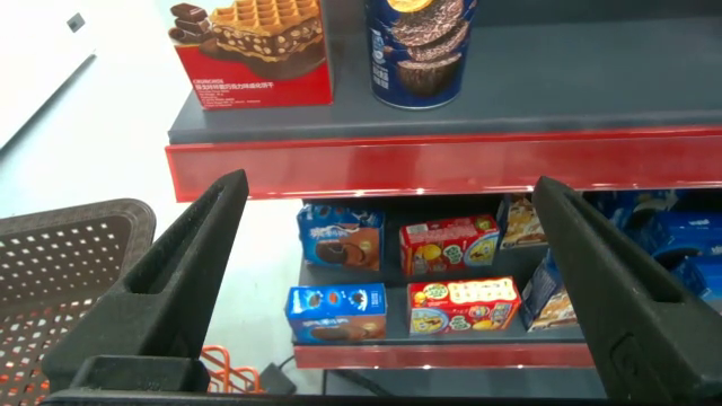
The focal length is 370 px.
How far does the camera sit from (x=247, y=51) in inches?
8.47

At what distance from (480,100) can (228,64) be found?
0.16m

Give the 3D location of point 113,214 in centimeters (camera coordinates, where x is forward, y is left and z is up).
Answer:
(25.8, 17.4, -0.6)

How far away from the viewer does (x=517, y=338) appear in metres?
0.49

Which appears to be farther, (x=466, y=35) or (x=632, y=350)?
(x=466, y=35)

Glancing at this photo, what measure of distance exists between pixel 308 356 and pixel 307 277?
0.12 m

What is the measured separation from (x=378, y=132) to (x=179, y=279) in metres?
0.17

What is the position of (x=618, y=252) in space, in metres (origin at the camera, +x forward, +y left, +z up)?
(0.093, -0.066, -0.012)

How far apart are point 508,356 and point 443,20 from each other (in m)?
0.46

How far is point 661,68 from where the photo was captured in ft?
0.84

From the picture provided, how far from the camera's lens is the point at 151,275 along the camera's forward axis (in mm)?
86

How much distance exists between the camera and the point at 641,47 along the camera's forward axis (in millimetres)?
274

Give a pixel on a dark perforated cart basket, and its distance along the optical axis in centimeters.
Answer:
[68, 259], 27.7 centimeters

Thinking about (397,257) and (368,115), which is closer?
(368,115)

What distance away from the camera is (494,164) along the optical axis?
23.1 centimetres

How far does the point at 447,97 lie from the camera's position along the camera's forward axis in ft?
0.78

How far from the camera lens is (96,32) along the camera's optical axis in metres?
1.96
